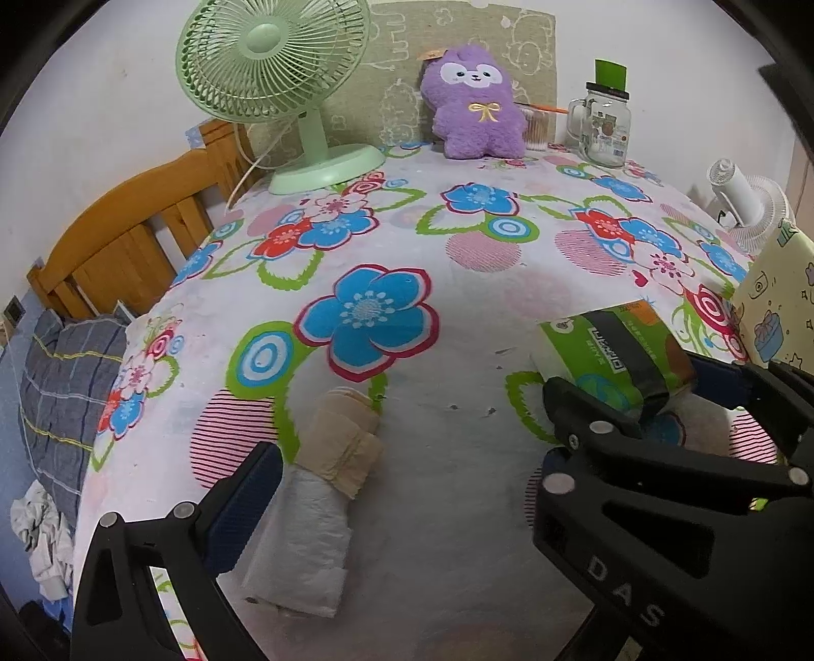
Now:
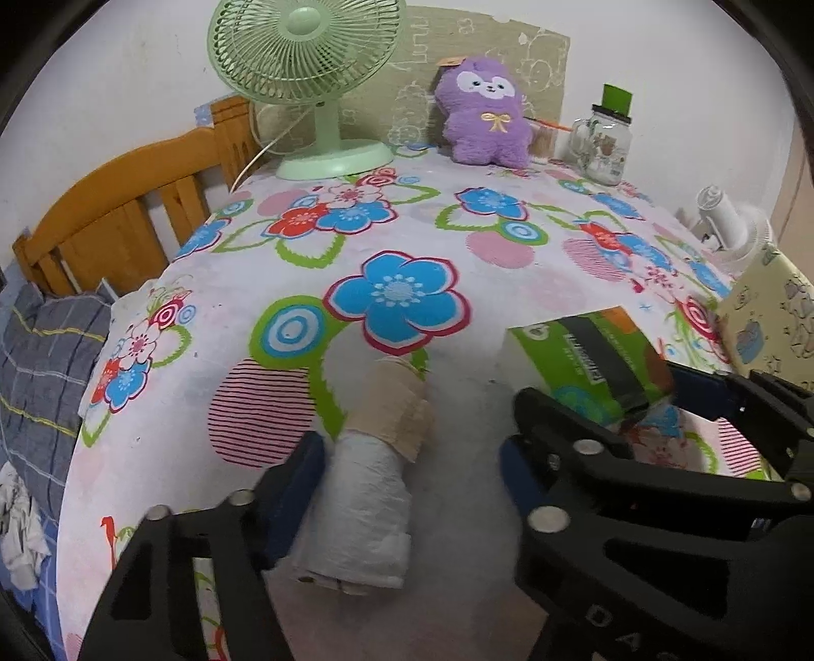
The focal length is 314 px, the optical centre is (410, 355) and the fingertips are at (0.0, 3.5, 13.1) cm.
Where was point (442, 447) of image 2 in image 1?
[392, 480]
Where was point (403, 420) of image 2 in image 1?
[344, 456]
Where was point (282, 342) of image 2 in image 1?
[253, 371]
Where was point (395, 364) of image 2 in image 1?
[344, 396]
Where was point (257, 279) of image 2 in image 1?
[237, 306]
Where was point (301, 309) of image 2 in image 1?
[273, 335]
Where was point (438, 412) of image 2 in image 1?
[389, 444]
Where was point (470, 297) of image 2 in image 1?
[440, 310]
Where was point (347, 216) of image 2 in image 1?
[328, 230]
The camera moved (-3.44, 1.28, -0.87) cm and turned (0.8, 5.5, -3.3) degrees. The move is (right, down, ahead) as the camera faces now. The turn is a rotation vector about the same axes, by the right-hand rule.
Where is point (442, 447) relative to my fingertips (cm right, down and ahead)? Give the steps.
In image 1: (392, 480)
Lens distortion: small
Corrected for the turn = (392, 480) rotated by (-0.8, -5.5, 3.3) degrees = (354, 484)
Shift in x = 354 - 442 = -88 px
Pixels from centre = 354 - 410 = -56 px
Depth = (focal length × move right - pixels from centre × move ahead) / shift = (314 × (-3.44) - (-56) × (-0.87)) / (-88) = (-1080.16 - 48.72) / (-88) = -1128.88 / (-88) = 12.8 cm
Right of the camera = (x - centre x) × depth / focal length = (442 - 410) × 12.8 / 314 = 1.3 cm
Down from the camera = (y - centre y) × depth / focal length = (447 - 355) × 12.8 / 314 = 3.8 cm
Offset = (right, down, depth) - fingertips = (1.3, 3.8, 12.8) - (0.0, 3.5, 13.1) = (1.3, 0.3, -0.3) cm
Between the fingers? yes
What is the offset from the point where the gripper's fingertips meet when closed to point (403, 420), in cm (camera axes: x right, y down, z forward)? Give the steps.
In image 1: (344, 456)
Lens distortion: small
Corrected for the turn = (344, 456) rotated by (-0.8, -5.5, 3.3) degrees = (305, 459)
Shift in x = 305 - 403 = -98 px
Pixels from centre = 305 - 410 = -105 px
Depth = (focal length × move right - pixels from centre × move ahead) / shift = (314 × (-3.44) - (-105) × (-0.87)) / (-98) = (-1080.16 - 91.35) / (-98) = -1171.51 / (-98) = 12.0 cm
Right of the camera = (x - centre x) × depth / focal length = (403 - 410) × 12.0 / 314 = -0.3 cm
Down from the camera = (y - centre y) × depth / focal length = (420 - 355) × 12.0 / 314 = 2.5 cm
Offset = (right, down, depth) - fingertips = (-0.3, 2.5, 12.0) - (0.0, 3.5, 13.1) = (-0.3, -1.0, -1.1) cm
Between the fingers? maybe
